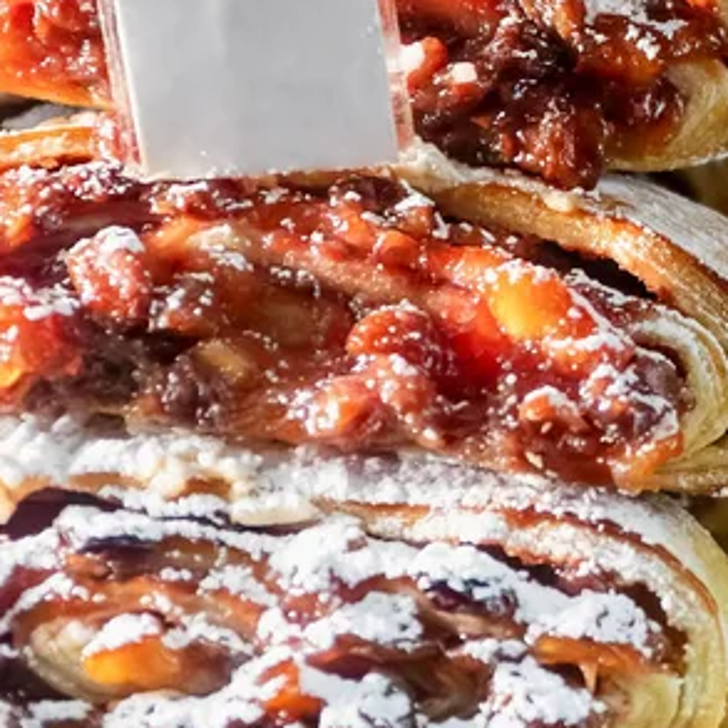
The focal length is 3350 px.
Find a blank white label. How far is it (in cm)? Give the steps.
Position in the image: (252, 50)
Edge pixels: (110, 6), (393, 95)
Span in pixels = sqrt((393 - 110)^2 + (95 - 6)^2) = 297 px
Actual span ≈ 3.7 cm
Depth = focal length * actual span / span in pixels = 3350 * 3.7 / 297 = 41.7 cm
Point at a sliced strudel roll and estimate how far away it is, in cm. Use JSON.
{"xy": [197, 639], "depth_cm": 42.5}
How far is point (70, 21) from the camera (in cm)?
43.1
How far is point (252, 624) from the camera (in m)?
0.425
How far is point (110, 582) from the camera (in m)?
0.425
